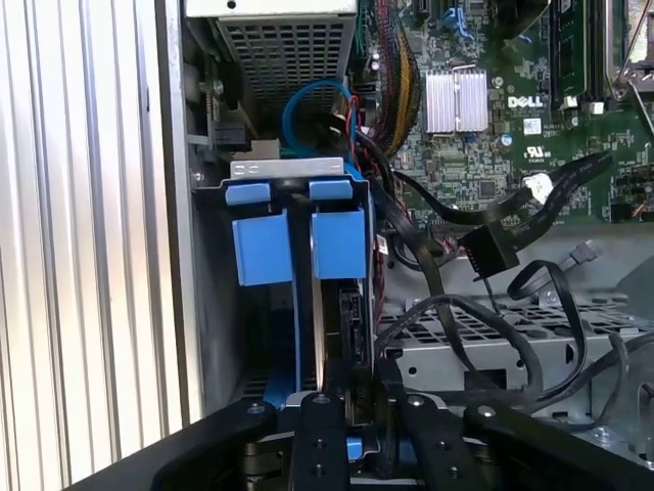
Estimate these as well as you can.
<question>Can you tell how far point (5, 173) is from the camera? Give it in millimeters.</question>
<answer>306mm from the camera.</answer>
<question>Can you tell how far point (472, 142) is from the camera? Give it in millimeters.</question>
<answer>293mm from the camera.</answer>
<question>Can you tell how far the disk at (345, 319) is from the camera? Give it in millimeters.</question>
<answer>165mm from the camera.</answer>
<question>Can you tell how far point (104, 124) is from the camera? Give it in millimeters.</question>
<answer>308mm from the camera.</answer>
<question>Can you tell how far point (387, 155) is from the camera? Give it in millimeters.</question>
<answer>231mm from the camera.</answer>
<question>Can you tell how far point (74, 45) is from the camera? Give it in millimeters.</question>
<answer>304mm from the camera.</answer>
